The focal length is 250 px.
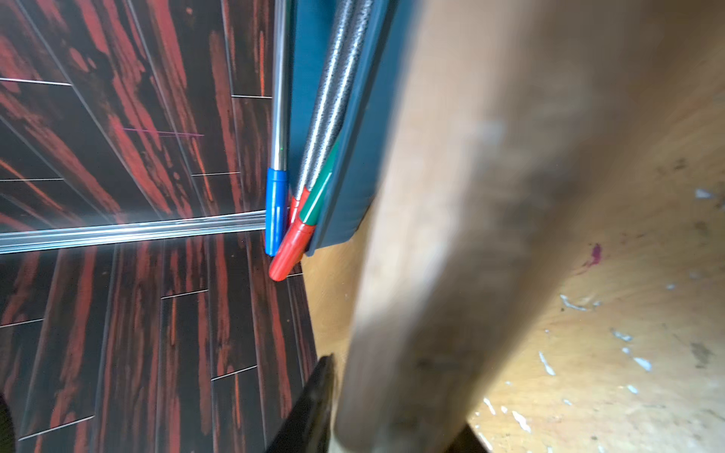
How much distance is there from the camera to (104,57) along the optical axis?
386 millimetres

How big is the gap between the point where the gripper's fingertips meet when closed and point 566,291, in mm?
107

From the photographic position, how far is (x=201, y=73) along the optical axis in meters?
0.45

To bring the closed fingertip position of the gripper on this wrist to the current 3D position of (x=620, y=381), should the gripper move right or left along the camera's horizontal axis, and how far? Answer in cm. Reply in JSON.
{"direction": "right", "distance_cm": 11.1}

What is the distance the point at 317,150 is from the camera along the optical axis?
0.28 metres

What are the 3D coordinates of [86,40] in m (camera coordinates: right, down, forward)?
(-0.403, -0.246, 0.364)

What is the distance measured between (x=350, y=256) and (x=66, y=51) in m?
0.50

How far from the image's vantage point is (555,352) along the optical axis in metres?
0.14

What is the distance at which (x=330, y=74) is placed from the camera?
0.850 ft

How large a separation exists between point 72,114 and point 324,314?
0.58 meters

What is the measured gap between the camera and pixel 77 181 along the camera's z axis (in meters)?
0.56

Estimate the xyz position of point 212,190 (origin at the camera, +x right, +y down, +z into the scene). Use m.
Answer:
(-0.445, -0.091, 0.726)

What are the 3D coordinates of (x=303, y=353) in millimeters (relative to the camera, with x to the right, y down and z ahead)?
(-196, 371, 778)

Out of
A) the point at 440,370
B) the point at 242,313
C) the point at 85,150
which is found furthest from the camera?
the point at 242,313

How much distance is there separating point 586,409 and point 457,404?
0.368 feet

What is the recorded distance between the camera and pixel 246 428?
66.4cm

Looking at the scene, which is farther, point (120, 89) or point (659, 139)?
point (120, 89)

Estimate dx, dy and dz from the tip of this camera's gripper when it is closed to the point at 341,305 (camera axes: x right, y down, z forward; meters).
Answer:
(-0.048, 0.089, 0.371)

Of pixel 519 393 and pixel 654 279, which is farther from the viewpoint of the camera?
pixel 519 393

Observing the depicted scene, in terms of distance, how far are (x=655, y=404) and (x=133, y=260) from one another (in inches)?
40.56

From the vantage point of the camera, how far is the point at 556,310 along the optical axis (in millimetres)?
133

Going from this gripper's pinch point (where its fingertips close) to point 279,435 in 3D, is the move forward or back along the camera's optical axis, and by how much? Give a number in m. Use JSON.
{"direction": "back", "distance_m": 0.033}

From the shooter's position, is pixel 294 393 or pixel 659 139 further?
pixel 294 393

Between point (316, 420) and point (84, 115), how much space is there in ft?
2.16

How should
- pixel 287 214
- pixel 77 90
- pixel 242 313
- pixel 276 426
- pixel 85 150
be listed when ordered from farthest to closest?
pixel 242 313, pixel 276 426, pixel 85 150, pixel 77 90, pixel 287 214

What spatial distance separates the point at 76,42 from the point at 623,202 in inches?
24.70

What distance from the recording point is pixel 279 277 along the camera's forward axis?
0.34 m
